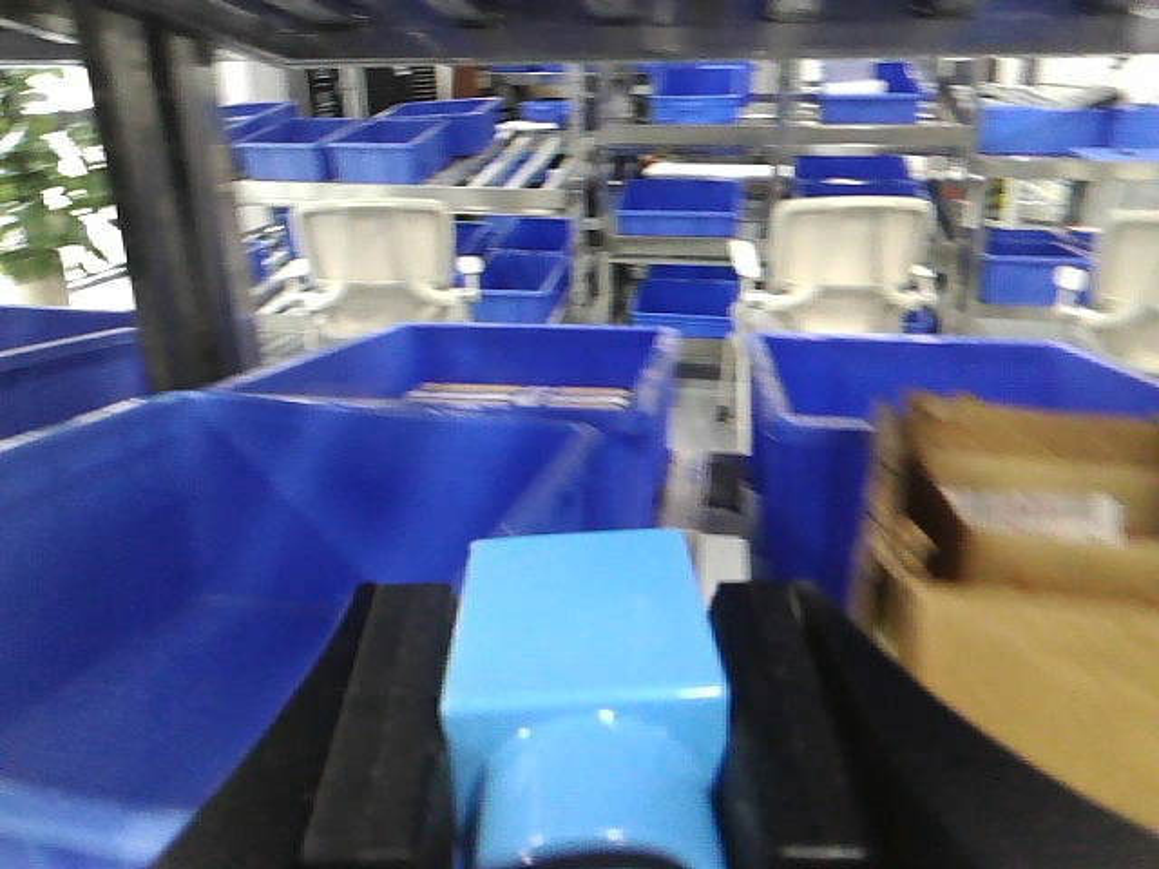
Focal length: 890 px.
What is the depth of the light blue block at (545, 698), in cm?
9.1
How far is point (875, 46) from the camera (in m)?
0.86
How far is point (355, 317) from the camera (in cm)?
252.9
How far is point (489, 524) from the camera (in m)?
0.61
